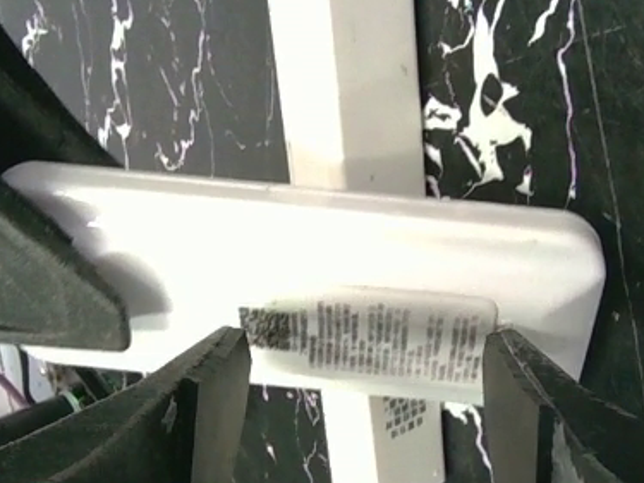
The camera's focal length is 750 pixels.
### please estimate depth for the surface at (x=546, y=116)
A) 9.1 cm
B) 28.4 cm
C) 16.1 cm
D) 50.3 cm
C

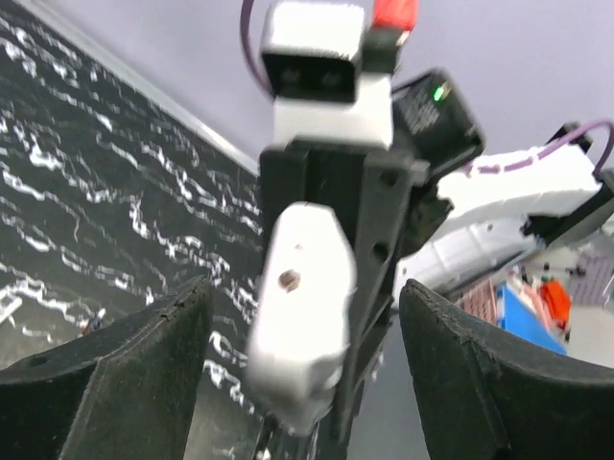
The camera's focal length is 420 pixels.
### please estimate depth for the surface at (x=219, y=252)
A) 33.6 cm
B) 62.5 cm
B

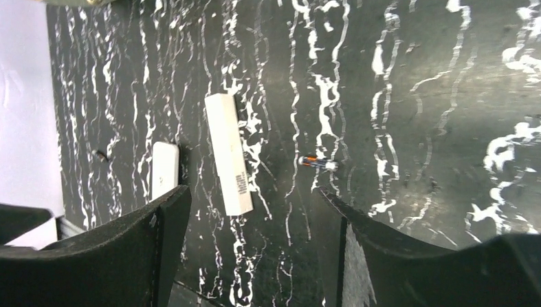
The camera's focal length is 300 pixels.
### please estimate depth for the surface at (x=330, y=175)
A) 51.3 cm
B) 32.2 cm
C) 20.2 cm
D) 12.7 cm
B

